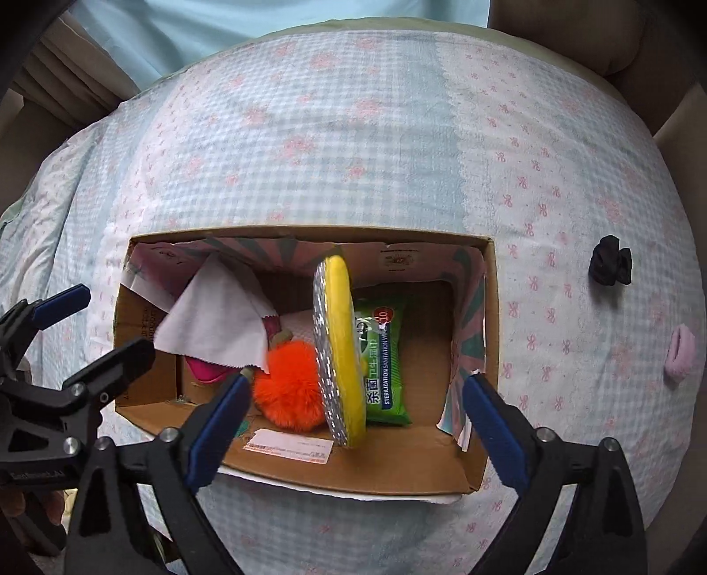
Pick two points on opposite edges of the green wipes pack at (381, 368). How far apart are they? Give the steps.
Real size ≈ 10.5 cm
Opposite edges: (378, 300), (385, 423)
Apparent size = √((385 - 378)² + (423 - 300)²) = 123 px
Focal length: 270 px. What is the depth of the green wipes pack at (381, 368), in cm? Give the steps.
Depth = focal length · real size / apparent size = 270 · 10.5 / 123 = 23.0 cm
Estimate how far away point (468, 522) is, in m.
0.204
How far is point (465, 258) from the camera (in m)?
0.181
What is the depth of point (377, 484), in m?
0.145
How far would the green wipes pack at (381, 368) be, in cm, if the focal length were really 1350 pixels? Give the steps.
Depth = focal length · real size / apparent size = 1350 · 10.5 / 123 = 115.2 cm
